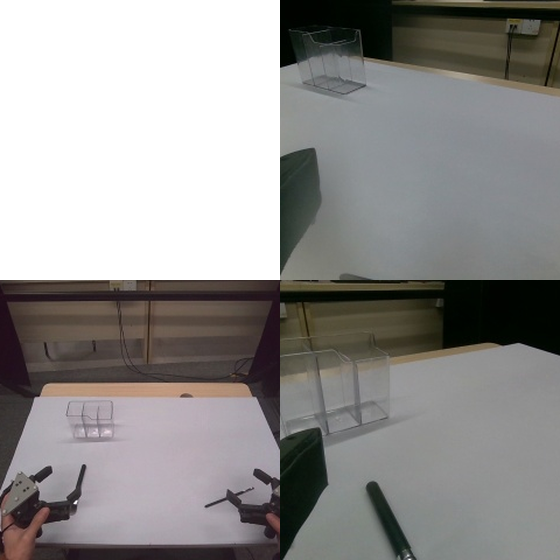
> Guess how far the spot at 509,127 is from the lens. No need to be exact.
about 13 inches
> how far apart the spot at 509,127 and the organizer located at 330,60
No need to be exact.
about 12 inches
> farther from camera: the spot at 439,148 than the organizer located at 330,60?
no
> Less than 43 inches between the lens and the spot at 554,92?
yes
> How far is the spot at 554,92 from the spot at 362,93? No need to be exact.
about 14 inches
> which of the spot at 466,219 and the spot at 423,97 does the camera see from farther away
the spot at 423,97
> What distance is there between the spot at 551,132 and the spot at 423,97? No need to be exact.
about 8 inches
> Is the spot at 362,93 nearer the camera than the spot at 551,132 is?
no
